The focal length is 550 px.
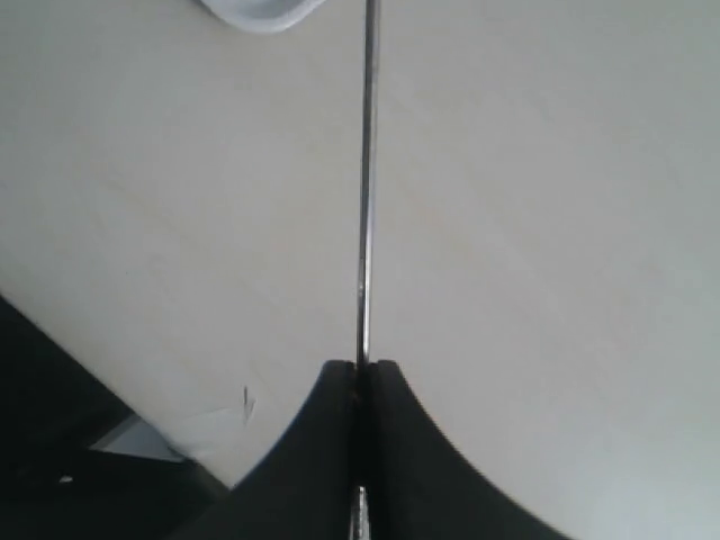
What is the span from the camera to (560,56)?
0.313 m

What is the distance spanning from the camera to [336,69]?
29.3cm

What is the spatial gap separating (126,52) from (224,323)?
14.3cm

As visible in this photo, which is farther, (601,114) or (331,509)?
(601,114)

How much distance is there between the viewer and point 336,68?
11.53 inches

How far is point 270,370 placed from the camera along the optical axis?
0.279 meters

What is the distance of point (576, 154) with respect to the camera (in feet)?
1.018

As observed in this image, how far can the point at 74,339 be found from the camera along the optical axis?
0.266 meters

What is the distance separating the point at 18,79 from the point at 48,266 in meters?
0.091

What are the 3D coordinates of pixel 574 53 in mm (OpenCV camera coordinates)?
(121, -109, 314)

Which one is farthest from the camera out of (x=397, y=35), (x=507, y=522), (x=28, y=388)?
(x=397, y=35)

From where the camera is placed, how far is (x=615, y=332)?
308 mm

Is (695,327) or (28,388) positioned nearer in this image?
(28,388)

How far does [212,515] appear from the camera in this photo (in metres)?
0.065

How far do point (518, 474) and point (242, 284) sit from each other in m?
0.176

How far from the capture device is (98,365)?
0.267m

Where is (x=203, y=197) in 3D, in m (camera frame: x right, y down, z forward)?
(-0.078, -0.025, 0.279)

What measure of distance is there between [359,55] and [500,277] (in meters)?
0.140

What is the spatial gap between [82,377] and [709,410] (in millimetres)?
333

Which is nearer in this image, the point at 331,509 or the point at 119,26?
the point at 331,509

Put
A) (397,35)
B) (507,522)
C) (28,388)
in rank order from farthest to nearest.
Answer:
(397,35), (28,388), (507,522)

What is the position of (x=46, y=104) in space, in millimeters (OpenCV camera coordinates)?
(-150, -69, 270)

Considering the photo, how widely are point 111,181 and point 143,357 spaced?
87 millimetres
